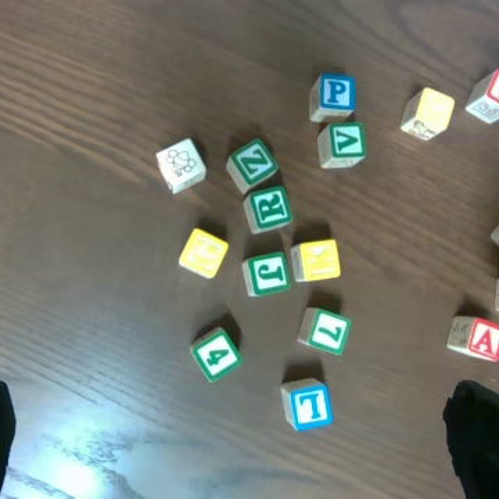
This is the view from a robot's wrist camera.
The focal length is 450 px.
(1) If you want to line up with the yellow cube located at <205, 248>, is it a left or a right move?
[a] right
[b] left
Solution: b
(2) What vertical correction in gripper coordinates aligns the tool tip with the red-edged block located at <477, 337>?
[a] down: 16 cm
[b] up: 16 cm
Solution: a
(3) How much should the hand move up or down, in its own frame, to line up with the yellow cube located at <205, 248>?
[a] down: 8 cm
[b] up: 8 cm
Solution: a
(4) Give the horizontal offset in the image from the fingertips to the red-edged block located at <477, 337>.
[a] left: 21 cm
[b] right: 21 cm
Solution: b
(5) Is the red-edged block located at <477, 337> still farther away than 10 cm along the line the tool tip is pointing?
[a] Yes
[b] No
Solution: a
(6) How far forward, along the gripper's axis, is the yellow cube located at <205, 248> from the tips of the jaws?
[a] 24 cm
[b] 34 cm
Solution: a
